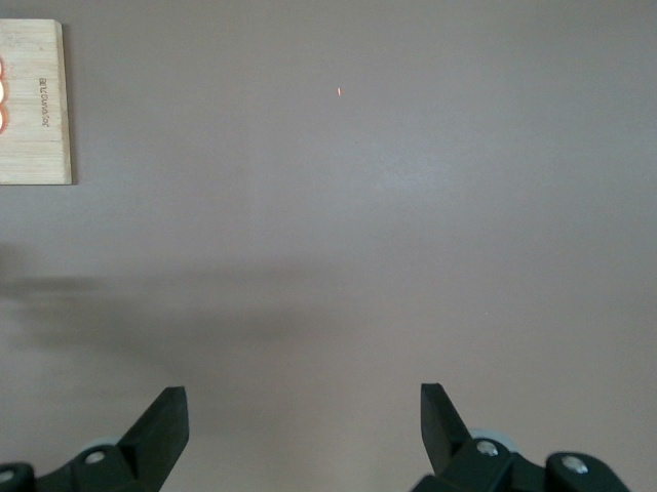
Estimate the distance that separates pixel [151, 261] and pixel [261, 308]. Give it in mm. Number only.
187
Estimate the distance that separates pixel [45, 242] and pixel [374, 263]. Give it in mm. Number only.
517
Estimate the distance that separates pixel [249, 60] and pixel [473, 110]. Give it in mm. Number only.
346
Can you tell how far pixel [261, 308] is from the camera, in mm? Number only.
627
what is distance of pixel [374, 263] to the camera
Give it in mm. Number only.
620
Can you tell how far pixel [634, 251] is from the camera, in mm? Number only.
615
